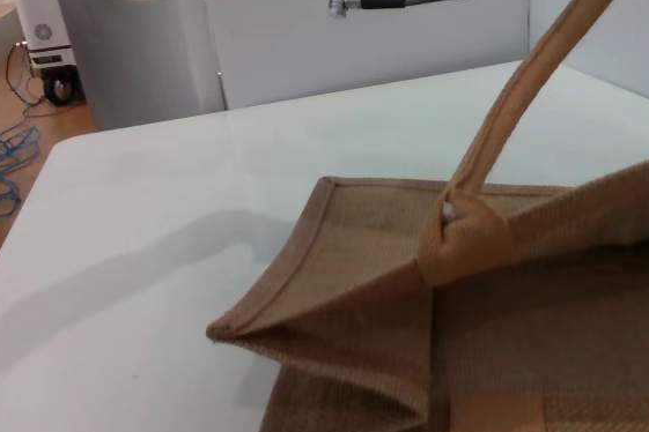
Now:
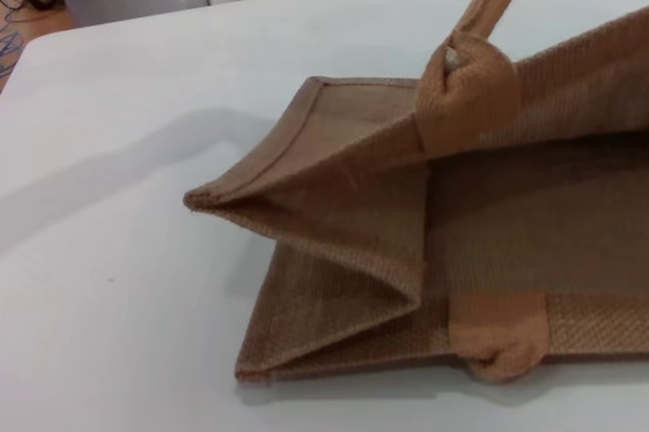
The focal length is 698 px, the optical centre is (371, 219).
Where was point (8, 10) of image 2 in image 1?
[26, 106]
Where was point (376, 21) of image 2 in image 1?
[381, 127]
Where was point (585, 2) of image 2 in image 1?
[577, 111]
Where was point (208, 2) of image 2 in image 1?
[225, 106]
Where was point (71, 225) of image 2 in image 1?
[91, 324]
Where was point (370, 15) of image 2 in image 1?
[376, 121]
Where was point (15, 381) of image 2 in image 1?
out of view
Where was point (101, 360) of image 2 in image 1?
out of view
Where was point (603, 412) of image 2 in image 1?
out of view
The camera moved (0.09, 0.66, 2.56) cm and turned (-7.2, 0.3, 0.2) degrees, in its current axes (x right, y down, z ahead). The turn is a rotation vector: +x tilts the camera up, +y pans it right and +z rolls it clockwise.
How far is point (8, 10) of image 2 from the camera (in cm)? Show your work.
In image 1: (26, 106)
Lens distortion: small
Corrected for the turn = (26, 106) rotated by (7.2, -0.3, -0.2) degrees = (11, 14)
Shift in y = 14 − 10 = 4 px, too small to triangulate
Depth ≈ 346.5 cm
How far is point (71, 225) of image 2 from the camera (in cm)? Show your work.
In image 1: (91, 324)
Lens distortion: small
Corrected for the turn = (91, 324) rotated by (7.2, -0.3, -0.2) degrees = (90, 237)
Shift in x = 90 − 71 = 19 px
Pixels from centre = 90 − 371 = -281 px
Depth = (focal length × move right − pixels from centre × move ahead) / shift = (698 × 0.09 − (-281) × 2.56) / 19 = (62.82 − (-719.36)) / 19 = 782.18 / 19 = 41.2 cm
